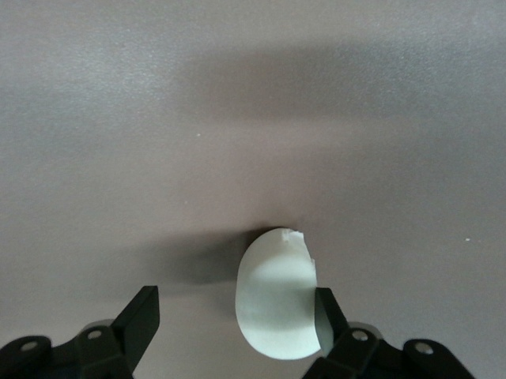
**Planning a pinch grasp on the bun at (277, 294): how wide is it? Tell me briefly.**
The bun at (277, 294): about 3.8 cm.

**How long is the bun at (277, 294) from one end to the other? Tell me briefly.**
Estimated 6.4 cm.

